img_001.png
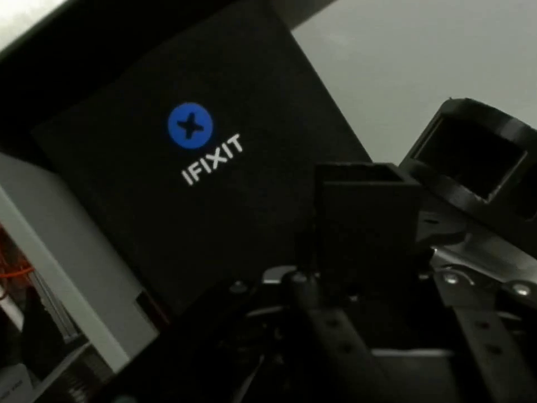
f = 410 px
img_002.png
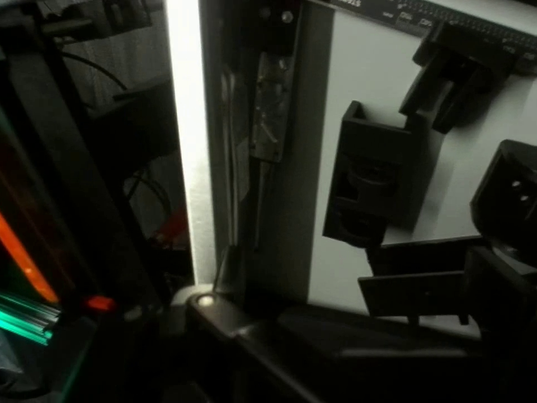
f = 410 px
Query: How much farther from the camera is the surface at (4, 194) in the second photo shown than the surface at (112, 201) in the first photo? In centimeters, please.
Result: 11.8 cm
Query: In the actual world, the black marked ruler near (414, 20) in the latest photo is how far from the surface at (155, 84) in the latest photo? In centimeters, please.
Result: 36.6 cm
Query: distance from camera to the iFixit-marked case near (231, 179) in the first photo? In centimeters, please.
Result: 20.1 cm
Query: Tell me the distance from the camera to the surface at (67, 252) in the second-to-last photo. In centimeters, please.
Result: 20.8 cm
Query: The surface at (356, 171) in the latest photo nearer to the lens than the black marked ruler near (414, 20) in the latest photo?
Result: no
